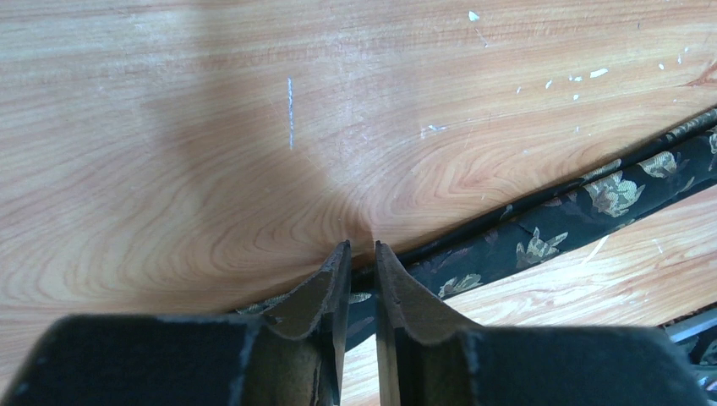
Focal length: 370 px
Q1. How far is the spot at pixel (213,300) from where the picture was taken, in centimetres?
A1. I'd estimate 14.1cm.

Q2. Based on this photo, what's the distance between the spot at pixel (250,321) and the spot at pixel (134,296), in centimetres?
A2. Approximately 12.0cm.

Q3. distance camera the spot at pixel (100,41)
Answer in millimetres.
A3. The spot at pixel (100,41) sits about 94mm away.

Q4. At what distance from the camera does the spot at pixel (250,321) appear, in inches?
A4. The spot at pixel (250,321) sits about 1.4in away.

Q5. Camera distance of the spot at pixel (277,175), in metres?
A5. The camera is 0.127m from the spot at pixel (277,175).

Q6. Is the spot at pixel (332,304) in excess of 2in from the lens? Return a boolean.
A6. true

